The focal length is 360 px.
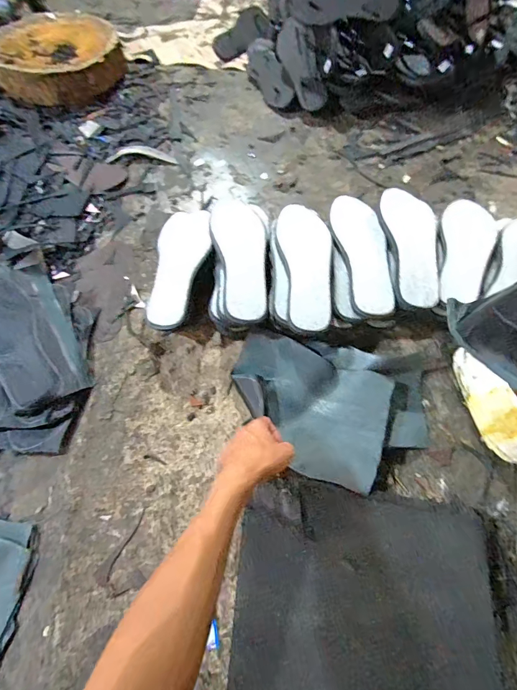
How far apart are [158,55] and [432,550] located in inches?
56.18

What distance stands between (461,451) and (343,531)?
0.739 ft

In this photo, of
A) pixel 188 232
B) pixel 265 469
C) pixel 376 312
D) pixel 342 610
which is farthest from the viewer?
pixel 188 232

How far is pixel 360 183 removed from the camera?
0.835 meters

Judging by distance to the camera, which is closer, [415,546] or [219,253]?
[415,546]

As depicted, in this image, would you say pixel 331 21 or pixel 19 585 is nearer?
pixel 19 585

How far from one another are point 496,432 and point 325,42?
3.066 feet

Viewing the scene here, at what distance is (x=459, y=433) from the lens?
22.61 inches

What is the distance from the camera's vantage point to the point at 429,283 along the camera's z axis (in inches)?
23.42

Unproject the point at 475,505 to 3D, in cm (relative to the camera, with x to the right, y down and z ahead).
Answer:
(31.8, 23.4, 52.5)

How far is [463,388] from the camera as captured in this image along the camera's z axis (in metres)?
0.572

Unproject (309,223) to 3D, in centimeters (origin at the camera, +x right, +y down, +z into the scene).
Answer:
(9.2, -21.9, 64.5)

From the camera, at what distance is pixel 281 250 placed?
627 mm

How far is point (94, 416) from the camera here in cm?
60.6

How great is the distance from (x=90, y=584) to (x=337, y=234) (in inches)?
26.15

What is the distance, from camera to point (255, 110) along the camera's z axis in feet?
3.171

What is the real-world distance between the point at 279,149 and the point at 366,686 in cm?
102.6

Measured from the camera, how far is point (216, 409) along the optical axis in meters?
0.623

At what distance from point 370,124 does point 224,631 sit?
108.8cm

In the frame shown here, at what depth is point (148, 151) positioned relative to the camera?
0.890 meters

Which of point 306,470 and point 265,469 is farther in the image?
point 306,470

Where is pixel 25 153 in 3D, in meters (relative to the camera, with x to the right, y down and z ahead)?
(-0.571, -0.470, 0.880)

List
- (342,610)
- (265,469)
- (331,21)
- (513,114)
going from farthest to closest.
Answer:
(513,114) > (331,21) > (342,610) > (265,469)
